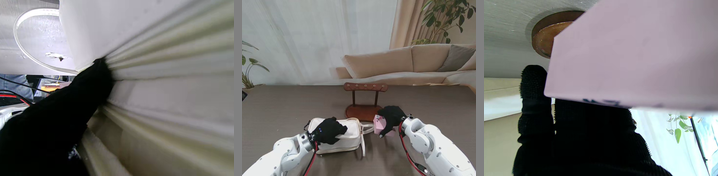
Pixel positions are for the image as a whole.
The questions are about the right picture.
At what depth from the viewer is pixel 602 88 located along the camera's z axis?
0.072 meters

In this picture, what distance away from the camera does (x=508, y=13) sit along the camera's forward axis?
147 mm

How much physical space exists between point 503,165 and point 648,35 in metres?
0.421

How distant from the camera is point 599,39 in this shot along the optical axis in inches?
3.16

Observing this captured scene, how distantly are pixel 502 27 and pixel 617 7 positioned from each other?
17.0 cm

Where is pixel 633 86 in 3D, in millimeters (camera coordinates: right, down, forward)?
(15, -1, 63)

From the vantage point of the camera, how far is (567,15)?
6.29 inches

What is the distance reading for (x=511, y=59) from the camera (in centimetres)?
25.4

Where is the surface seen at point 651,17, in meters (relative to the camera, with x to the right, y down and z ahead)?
(0.023, -0.033, 0.064)

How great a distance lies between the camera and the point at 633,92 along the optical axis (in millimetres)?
62

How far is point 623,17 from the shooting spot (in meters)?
0.073

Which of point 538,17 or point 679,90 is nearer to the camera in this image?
point 679,90

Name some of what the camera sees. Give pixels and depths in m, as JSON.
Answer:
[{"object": "box", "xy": [639, 53], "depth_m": 0.064}]

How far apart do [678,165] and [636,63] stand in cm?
95.3

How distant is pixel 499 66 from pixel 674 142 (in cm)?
93.5

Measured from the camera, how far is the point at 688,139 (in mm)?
931

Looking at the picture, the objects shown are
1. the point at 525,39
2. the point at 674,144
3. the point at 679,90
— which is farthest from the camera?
the point at 674,144

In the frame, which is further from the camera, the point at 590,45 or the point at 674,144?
the point at 674,144
